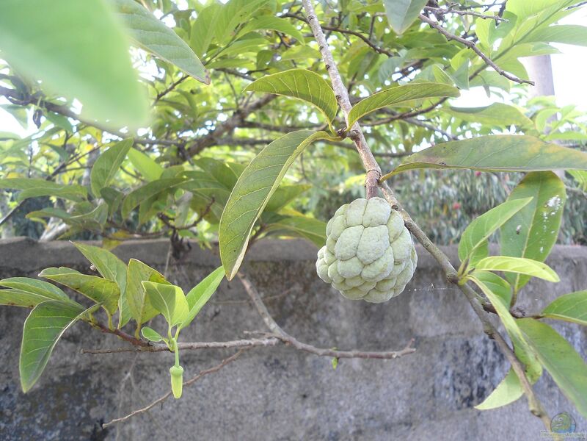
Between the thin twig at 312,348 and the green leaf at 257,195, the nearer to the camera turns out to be the green leaf.
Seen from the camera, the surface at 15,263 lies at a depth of sixty-five centimetres.
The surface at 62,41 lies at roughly nineteen centimetres from the camera.
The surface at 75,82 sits nineteen centimetres from the camera.
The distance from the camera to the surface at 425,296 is eighty-two centimetres.
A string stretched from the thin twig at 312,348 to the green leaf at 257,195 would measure twenty-one centimetres.
